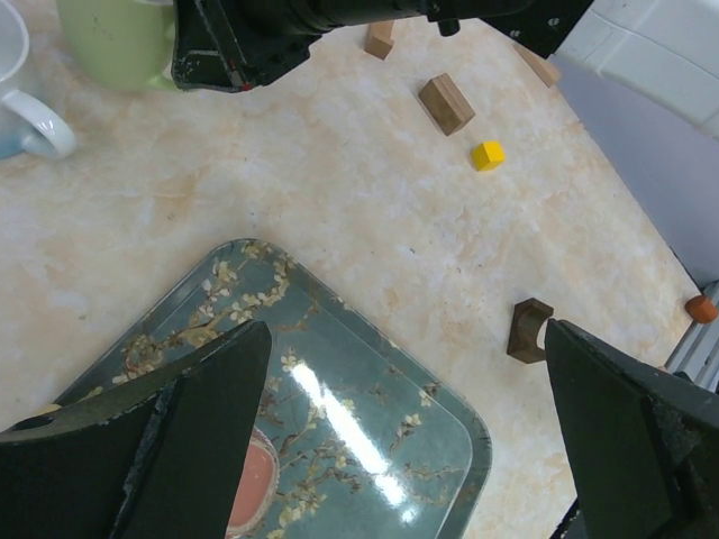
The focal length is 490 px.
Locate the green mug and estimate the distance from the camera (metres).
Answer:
(118, 38), 0.339 metres

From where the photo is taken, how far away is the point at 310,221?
459 mm

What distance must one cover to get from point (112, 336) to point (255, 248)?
12.4cm

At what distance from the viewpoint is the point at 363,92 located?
53.3 centimetres

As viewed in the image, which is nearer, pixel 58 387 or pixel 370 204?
pixel 58 387

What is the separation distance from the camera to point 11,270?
1.181ft

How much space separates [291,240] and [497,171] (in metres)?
0.278

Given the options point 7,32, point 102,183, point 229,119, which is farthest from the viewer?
point 229,119

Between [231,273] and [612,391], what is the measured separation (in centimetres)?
35.4

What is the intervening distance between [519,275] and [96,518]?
1.691ft

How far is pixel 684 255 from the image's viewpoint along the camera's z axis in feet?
2.356

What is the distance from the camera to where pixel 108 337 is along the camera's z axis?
1.208 ft

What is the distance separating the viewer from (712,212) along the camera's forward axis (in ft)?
2.153

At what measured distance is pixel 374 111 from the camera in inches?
20.93

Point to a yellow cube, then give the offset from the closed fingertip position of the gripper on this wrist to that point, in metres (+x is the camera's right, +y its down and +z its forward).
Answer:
[489,155], offset (0.135, -0.150, 0.396)

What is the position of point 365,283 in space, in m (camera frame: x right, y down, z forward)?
(0.007, 0.013, 0.461)

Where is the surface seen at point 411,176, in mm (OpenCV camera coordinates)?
(57, -100, 522)

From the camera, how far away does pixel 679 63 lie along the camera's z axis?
188 millimetres

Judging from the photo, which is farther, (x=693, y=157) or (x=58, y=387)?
(x=693, y=157)
